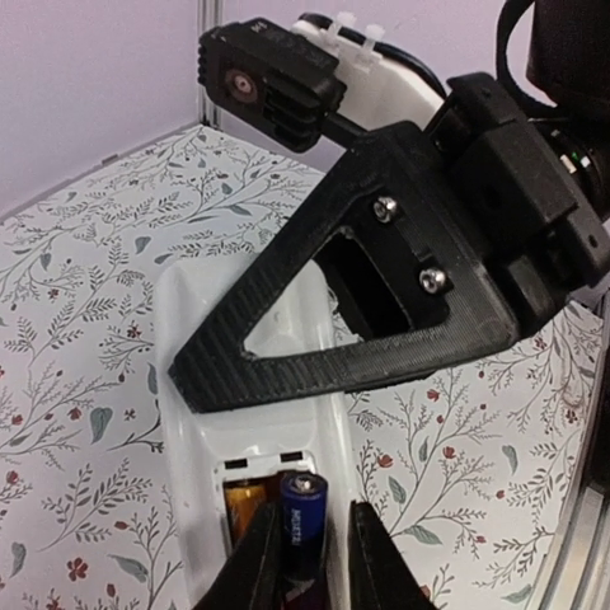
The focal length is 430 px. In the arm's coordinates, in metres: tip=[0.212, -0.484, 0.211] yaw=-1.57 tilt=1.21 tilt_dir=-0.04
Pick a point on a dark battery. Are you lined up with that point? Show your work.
Dark battery: at (301, 510)
Going straight down, the gripper lands at: (315, 523)
Offset right in the image ≈ -0.004 m
Offset up in the image ≈ 0.000 m
Image right, in the arm's axes = (cos(yaw), sin(yaw)) = (cos(-1.57), sin(-1.57)) = (0.001, -1.000)
Image up, in the arm's axes = (-sin(yaw), cos(yaw)) = (1.000, 0.001)
Move = offset right * image right + offset up * image up = -0.004 * (0.001, -1.000) + 0.000 * (1.000, 0.001) = (0.000, 0.004) m
Goal = tip + move = (0.212, -0.484) + (0.000, 0.004) = (0.212, -0.480) m
Length of the move = sqrt(0.000^2 + 0.004^2) = 0.004 m
Lined up (within 0.02 m)? 0.004 < 0.02, so yes
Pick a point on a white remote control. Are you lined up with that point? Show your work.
White remote control: at (197, 433)
Going straight down, the gripper lands at: (315, 523)
Offset right in the image ≈ -0.029 m
Offset up in the image ≈ 0.017 m
Image right, in the arm's axes = (cos(yaw), sin(yaw)) = (cos(-1.57), sin(-1.57)) = (0.001, -1.000)
Image up, in the arm's axes = (-sin(yaw), cos(yaw)) = (1.000, 0.001)
Move = offset right * image right + offset up * image up = -0.029 * (0.001, -1.000) + 0.017 * (1.000, 0.001) = (0.017, 0.029) m
Goal = tip + move = (0.212, -0.484) + (0.017, 0.029) = (0.229, -0.455) m
Length of the move = sqrt(0.017^2 + 0.029^2) = 0.034 m
Lined up (within 0.02 m)? 0.034 >= 0.02, so no
